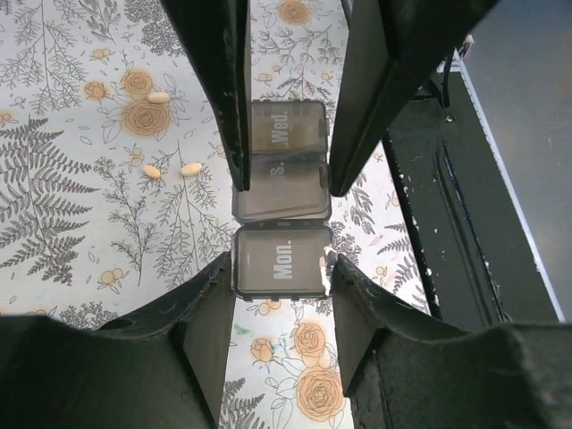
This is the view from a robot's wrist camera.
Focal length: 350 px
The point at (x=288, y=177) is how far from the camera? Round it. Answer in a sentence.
The distance from the camera to the point at (x=288, y=177) is 6 in.

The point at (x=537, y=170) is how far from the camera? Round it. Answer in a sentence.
The distance from the camera to the point at (x=537, y=170) is 15 in.

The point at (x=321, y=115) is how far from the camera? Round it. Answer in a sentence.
The distance from the camera to the point at (x=321, y=115) is 6 in.

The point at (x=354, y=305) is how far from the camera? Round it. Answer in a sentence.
The distance from the camera to the point at (x=354, y=305) is 4 in.

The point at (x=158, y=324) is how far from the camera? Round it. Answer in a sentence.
The distance from the camera to the point at (x=158, y=324) is 3 in.

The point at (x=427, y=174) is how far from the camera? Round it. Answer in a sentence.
The distance from the camera to the point at (x=427, y=174) is 14 in.

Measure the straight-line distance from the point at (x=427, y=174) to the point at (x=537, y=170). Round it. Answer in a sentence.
distance from the point at (x=427, y=174) to the point at (x=537, y=170) is roughly 5 in

